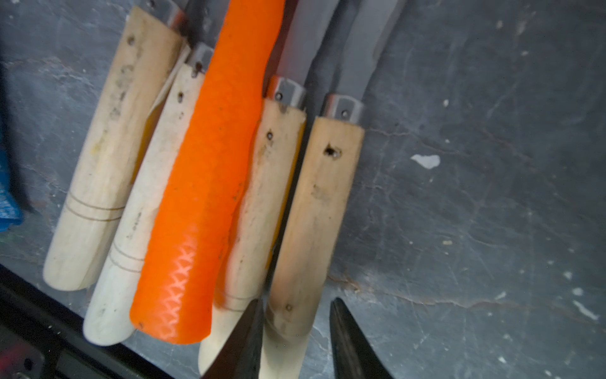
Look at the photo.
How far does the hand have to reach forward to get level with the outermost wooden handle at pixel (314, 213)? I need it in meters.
~0.005 m.
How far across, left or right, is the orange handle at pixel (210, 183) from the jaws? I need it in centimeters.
Left by 3.1 cm.
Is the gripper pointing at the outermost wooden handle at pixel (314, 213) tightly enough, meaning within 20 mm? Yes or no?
No.
